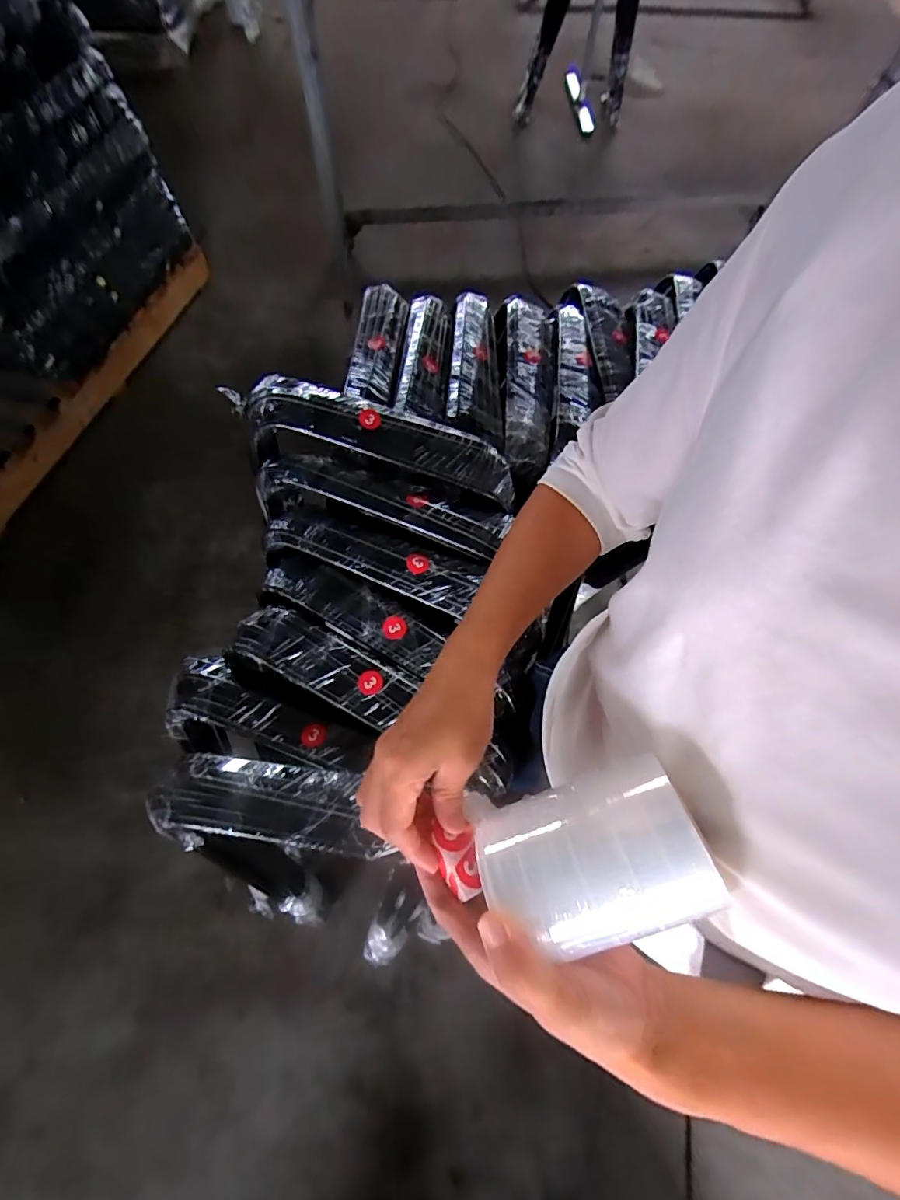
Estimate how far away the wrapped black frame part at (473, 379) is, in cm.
66.7
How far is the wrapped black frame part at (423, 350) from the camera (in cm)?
66.3
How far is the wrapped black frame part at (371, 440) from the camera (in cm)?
56.9
